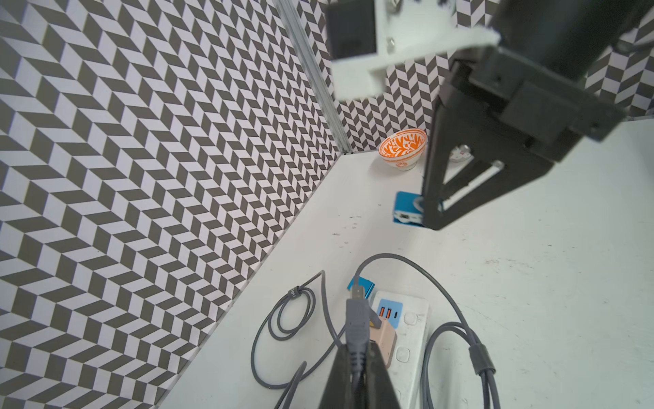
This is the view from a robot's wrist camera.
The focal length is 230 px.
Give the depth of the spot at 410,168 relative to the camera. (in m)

0.55 m.

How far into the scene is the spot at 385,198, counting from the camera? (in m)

0.52 m.

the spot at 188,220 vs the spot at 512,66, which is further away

The spot at 188,220.

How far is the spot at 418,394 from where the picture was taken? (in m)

0.27 m.

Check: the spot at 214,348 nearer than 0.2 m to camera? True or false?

False.

